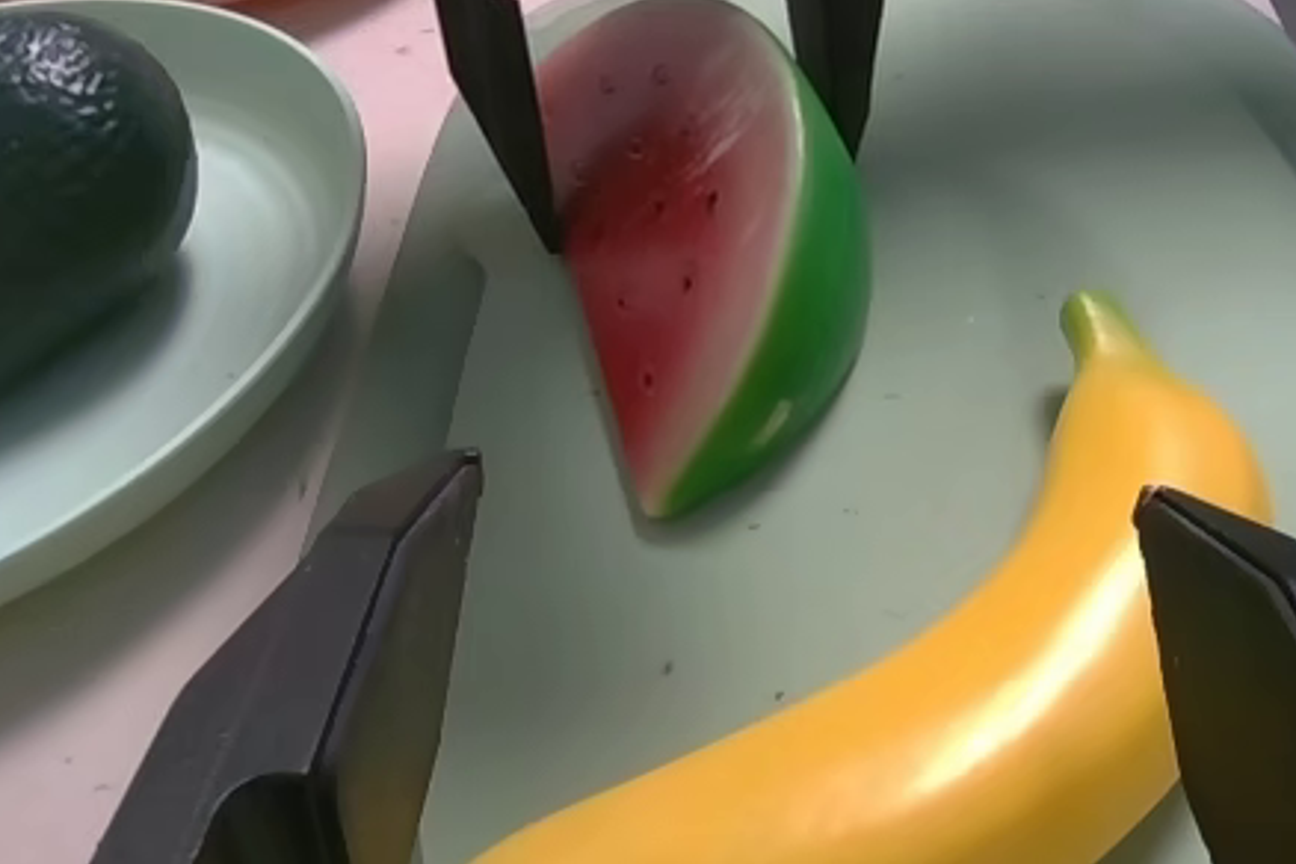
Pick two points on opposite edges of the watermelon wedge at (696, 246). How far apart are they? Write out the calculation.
True size ~ 6.3 cm
Edge pixels: (574, 282), (858, 199)
Size in the image = sqrt((858 - 574)**2 + (282 - 199)**2) = 296 px
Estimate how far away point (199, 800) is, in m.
0.08
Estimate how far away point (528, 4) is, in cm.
33.7
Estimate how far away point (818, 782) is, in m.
0.15
